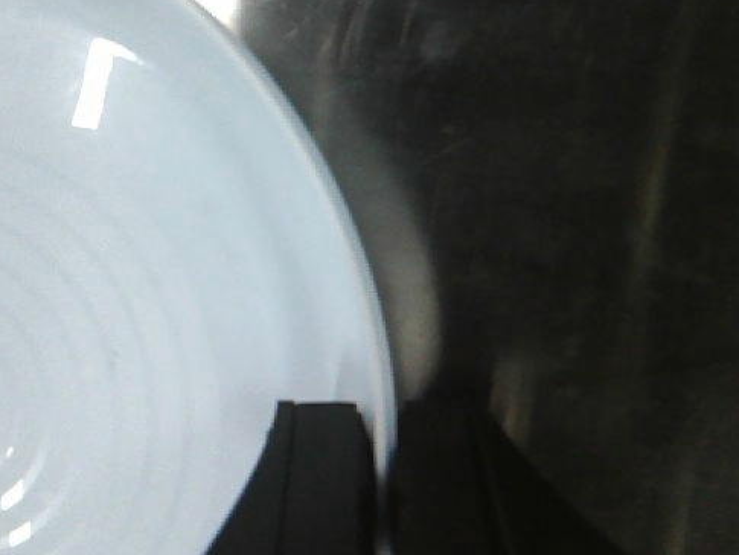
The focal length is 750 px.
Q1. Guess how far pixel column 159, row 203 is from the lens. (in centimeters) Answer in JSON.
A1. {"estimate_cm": 13.1}

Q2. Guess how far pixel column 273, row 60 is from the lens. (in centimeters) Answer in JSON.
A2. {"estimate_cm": 13.0}

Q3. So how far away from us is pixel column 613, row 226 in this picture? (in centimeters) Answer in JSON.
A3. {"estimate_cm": 12.1}

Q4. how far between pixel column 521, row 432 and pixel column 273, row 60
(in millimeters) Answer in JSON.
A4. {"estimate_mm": 77}

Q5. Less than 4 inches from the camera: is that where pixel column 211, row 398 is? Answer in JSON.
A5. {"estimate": false}

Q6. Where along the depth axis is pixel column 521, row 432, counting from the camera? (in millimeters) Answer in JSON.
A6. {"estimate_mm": 128}

